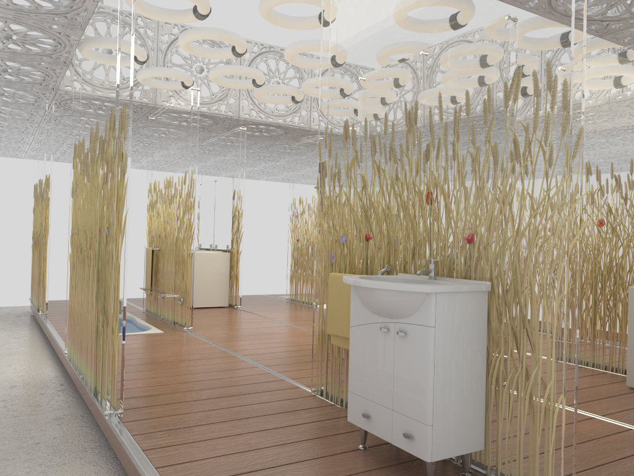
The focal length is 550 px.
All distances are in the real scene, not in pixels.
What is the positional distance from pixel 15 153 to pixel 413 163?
12.1 meters

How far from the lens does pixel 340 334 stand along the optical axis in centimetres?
306

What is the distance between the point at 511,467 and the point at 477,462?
18 centimetres

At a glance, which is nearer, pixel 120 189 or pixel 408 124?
pixel 408 124

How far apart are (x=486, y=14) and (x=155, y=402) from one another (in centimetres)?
274

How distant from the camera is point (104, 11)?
3.32m

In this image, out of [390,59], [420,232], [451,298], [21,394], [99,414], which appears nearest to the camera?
[451,298]

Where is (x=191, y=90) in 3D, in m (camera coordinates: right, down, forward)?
(-1.33, -1.57, 5.84)

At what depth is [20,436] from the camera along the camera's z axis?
3124mm

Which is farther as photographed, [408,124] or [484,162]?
[408,124]

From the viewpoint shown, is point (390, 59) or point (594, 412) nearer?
point (390, 59)

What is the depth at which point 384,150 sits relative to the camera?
2964 millimetres

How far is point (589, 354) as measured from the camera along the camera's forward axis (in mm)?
4570

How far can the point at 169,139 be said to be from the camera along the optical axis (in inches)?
255

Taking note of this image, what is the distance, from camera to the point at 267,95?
26.1 feet

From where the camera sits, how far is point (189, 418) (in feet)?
9.88

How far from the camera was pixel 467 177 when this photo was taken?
2.45 m

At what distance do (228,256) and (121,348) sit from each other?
5.05m

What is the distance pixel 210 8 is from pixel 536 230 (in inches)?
152

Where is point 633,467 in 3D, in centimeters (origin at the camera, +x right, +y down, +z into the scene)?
(144, 104, 250)

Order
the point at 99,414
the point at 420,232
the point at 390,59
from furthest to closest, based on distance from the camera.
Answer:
the point at 99,414
the point at 390,59
the point at 420,232

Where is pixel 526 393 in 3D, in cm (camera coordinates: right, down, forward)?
(82, 61, 215)

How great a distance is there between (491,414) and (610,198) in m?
2.92
